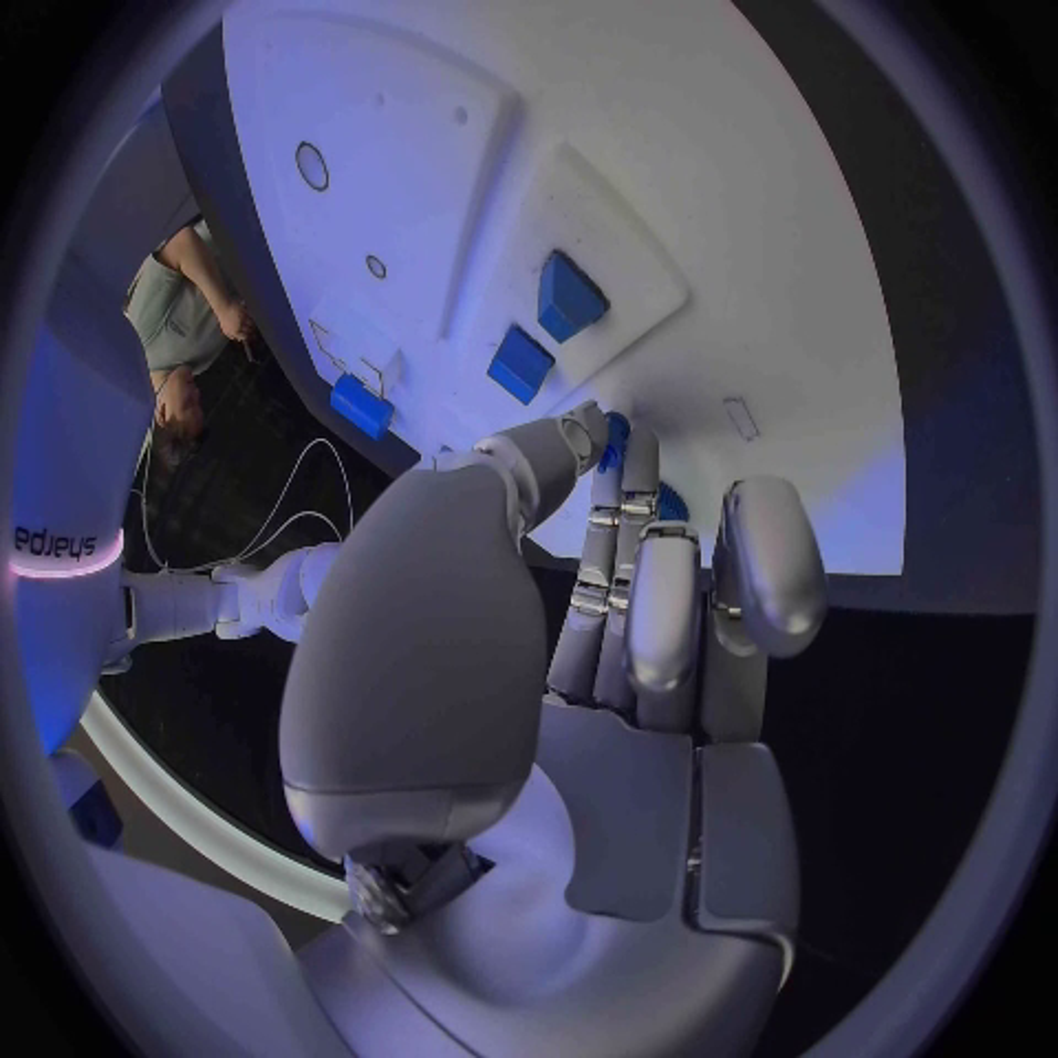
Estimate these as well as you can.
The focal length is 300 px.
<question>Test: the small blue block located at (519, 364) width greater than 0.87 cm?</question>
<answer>yes</answer>
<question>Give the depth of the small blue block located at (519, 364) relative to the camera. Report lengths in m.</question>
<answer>0.11</answer>
